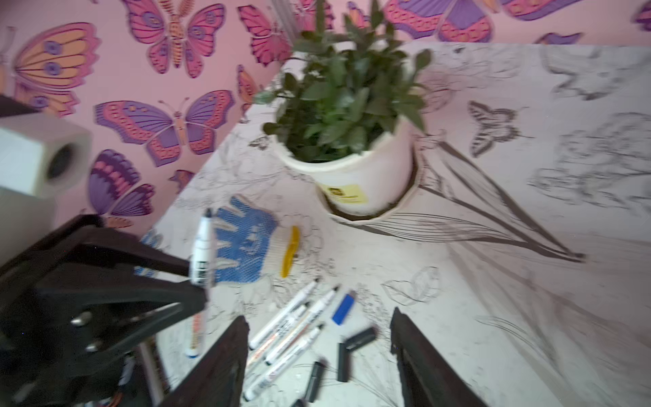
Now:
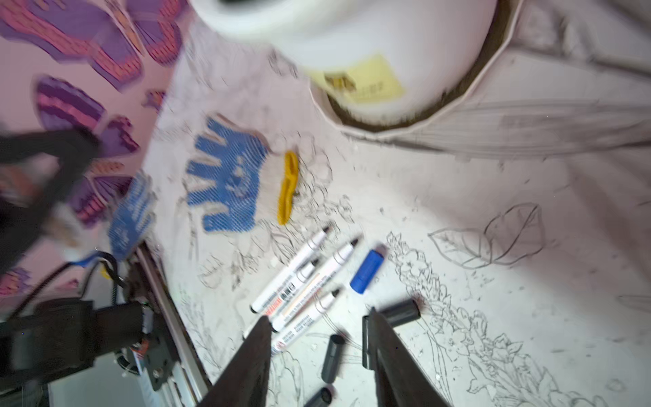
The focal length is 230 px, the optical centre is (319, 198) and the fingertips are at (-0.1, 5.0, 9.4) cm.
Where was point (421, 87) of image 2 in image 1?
[377, 200]
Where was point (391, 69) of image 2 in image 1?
[363, 191]
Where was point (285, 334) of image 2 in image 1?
[277, 365]
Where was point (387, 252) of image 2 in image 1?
[357, 296]
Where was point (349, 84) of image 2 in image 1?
[339, 193]
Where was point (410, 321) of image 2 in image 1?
[370, 343]
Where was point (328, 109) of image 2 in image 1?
[324, 203]
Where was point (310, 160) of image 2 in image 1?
[308, 233]
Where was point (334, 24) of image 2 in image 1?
[340, 174]
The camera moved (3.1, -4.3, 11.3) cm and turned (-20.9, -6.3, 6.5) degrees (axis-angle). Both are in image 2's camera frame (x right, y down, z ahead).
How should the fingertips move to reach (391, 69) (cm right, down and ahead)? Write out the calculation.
In image 1: (363, 191)
Lens distortion: small, but non-square pixels can throw off triangulation
Estimated depth ≈ 12.6 cm
Right of the camera ≈ 4.0 cm
Down from the camera ≈ -6.6 cm
Offset = (right, down, depth) − fingertips = (4.0, -6.6, 12.6) − (-0.1, 5.0, 9.4) = (4.1, -11.6, 3.2) cm
If I closed now, would that point be between the fingertips? no
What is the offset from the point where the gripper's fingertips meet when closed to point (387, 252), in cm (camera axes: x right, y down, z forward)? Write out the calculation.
In image 1: (357, 296)
Lens distortion: small, but non-square pixels can throw off triangulation
Estimated depth ≈ 19.1 cm
Right of the camera ≈ 5.7 cm
Down from the camera ≈ 4.2 cm
Offset = (right, down, depth) − fingertips = (5.7, 4.2, 19.1) − (-0.1, 5.0, 9.4) = (5.8, -0.8, 9.7) cm
If I closed now, would that point be between the fingertips? no
